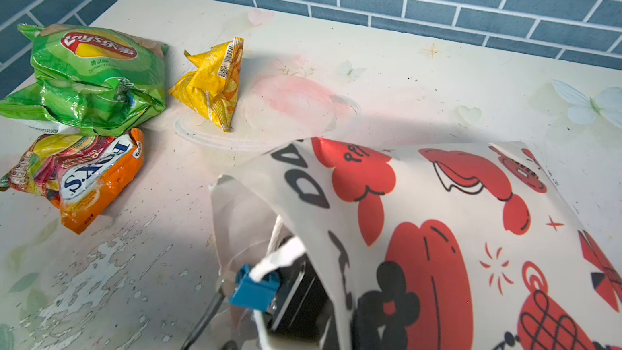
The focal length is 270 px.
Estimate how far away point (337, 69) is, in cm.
44.7
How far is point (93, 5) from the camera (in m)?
0.568
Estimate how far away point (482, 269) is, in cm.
13.3
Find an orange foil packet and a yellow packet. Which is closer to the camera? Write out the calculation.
Orange foil packet: pixel (78, 170), depth ~ 30.7 cm
Yellow packet: pixel (206, 88), depth ~ 35.9 cm
Comparison: 30.7 < 35.9
Closer: orange foil packet
